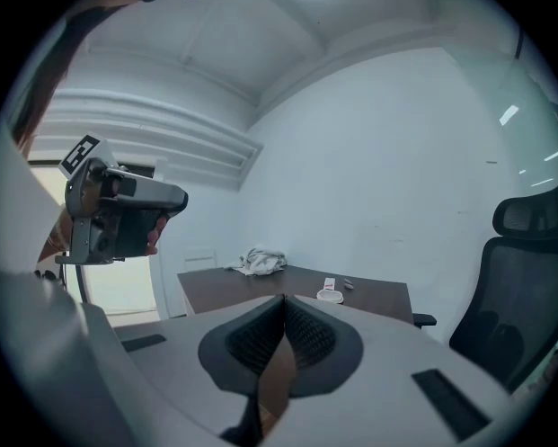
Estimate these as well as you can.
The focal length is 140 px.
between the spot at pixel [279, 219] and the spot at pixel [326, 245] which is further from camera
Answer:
spot at pixel [279, 219]
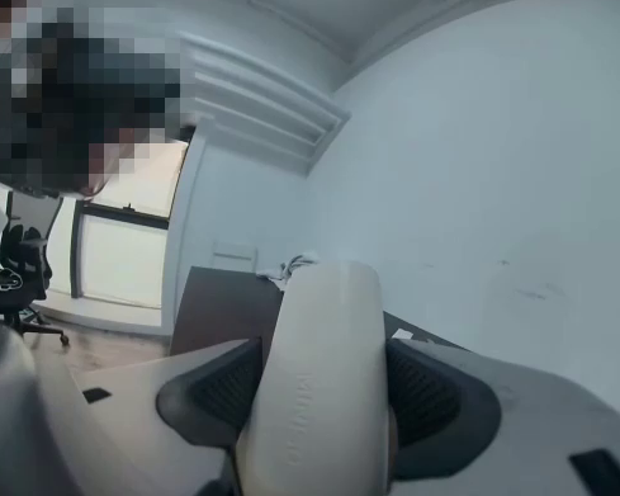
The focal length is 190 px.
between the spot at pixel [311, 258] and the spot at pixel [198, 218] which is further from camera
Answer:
spot at pixel [198, 218]
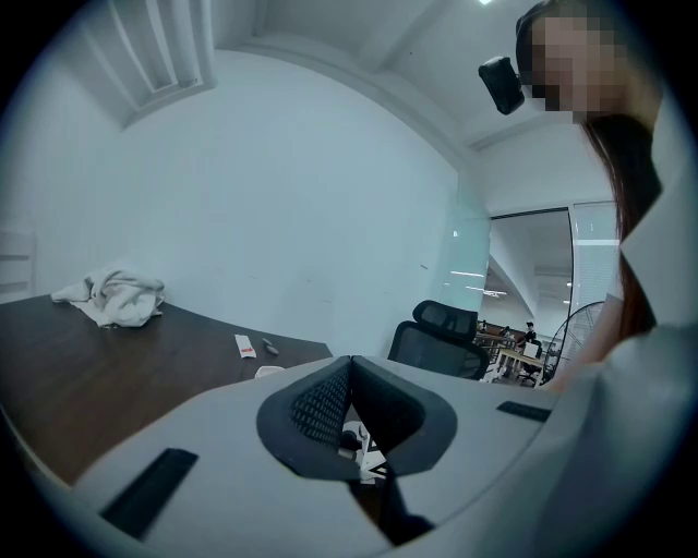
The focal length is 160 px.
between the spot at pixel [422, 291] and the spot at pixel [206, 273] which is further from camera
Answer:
spot at pixel [422, 291]
